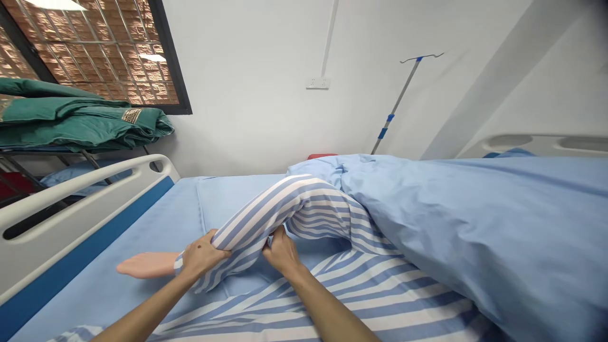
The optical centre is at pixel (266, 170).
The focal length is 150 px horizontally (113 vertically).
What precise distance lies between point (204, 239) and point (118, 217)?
1.432 ft

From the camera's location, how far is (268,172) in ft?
4.336

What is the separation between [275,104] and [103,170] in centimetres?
111.4

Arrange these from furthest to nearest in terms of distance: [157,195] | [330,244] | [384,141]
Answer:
1. [384,141]
2. [157,195]
3. [330,244]

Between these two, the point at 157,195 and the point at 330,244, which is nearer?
the point at 330,244

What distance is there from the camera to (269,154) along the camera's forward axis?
1.215 meters

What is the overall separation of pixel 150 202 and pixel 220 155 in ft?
2.276

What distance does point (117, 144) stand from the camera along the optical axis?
0.920m

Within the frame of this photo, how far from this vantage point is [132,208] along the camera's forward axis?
23.38 inches

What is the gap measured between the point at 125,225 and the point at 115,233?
0.143 feet

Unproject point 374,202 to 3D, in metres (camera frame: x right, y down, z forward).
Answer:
(0.256, 0.099, 0.348)

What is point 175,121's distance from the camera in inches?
46.82

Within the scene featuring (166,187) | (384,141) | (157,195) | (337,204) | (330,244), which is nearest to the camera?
(337,204)

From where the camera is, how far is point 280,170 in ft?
4.341

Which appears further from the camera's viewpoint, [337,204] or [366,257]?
[366,257]

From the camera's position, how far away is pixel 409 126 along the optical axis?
1.074 m

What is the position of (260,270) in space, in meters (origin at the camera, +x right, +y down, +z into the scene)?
(-0.015, 0.357, 0.400)

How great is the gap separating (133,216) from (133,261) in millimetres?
347

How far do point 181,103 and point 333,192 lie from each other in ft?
4.496

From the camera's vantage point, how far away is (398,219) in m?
0.304

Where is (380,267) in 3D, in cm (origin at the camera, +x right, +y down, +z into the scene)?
(26.6, 29.7, 34.2)

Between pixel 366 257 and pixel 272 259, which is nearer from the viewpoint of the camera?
pixel 272 259

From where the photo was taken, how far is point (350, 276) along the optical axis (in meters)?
0.359
